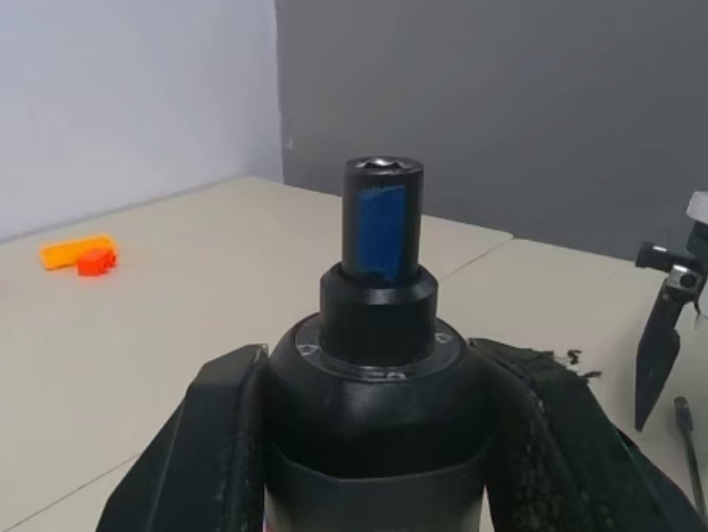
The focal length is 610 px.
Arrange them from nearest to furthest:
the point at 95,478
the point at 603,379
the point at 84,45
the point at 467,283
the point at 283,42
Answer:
the point at 95,478 → the point at 603,379 → the point at 467,283 → the point at 84,45 → the point at 283,42

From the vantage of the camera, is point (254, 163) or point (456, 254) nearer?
point (456, 254)

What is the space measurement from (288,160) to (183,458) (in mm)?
818

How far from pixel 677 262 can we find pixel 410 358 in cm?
24.0

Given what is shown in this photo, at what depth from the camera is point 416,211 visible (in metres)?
0.082

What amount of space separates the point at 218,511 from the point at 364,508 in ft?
0.076

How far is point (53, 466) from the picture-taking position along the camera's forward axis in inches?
11.30

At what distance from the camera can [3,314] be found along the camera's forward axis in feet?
1.478

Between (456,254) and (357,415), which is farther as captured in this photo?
(456,254)

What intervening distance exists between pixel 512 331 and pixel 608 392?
0.087 meters

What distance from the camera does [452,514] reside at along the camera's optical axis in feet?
0.263

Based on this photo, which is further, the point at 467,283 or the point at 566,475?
the point at 467,283

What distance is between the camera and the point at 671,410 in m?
0.330

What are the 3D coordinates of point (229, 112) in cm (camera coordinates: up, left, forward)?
(19.9, 16.2, 79.9)

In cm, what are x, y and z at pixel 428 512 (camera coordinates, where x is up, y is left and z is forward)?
(-3.2, -1.0, 7.8)

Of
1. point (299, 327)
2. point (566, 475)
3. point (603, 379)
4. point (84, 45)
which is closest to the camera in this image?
point (566, 475)

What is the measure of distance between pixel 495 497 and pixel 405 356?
23mm

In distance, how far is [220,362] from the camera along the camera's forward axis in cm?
8.5

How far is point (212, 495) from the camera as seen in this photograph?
0.061 metres

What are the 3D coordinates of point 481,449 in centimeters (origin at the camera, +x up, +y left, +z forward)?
(-2.5, -1.7, 8.2)

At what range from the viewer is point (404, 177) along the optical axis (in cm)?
7.9

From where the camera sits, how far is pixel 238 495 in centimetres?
6.3

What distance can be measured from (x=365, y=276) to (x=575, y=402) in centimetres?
3.0
